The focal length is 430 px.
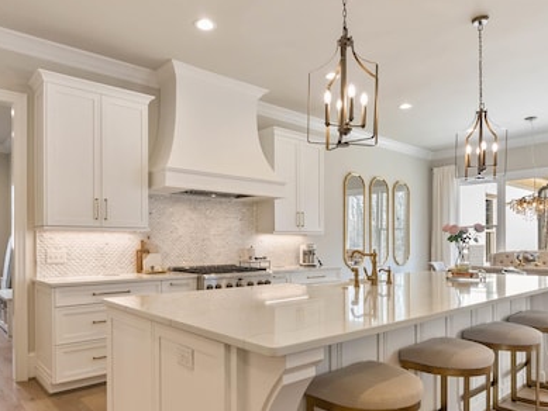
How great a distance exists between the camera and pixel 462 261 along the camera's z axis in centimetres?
333

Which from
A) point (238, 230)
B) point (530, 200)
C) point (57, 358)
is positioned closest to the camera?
point (57, 358)

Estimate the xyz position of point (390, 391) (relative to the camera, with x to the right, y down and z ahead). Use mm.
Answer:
(426, 685, 1522)

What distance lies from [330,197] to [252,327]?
16.1 feet

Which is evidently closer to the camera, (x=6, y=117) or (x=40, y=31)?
(x=40, y=31)

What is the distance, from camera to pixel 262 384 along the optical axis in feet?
4.36

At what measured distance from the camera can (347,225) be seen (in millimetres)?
6345

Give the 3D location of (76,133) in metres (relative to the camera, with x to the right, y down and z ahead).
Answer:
(-1.65, -0.59, 3.57)

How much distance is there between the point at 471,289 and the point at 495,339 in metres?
0.32

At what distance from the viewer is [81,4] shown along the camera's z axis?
314 cm

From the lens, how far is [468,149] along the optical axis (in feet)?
12.0

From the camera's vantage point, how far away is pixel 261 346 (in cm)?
118

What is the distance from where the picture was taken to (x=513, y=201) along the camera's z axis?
6.48 m

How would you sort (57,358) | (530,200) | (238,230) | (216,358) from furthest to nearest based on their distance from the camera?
(530,200) → (238,230) → (57,358) → (216,358)

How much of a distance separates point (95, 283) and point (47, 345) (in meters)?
0.61

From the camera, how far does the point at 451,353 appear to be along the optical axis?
200 cm

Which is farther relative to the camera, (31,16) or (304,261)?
(304,261)

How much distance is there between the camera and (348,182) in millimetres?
6445

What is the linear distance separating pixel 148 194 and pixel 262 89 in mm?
1722

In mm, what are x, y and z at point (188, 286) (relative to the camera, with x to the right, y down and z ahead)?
(-797, 756, 3870)

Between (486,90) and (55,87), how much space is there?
14.6 feet

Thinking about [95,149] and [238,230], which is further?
[238,230]

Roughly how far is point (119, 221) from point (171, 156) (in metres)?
0.75
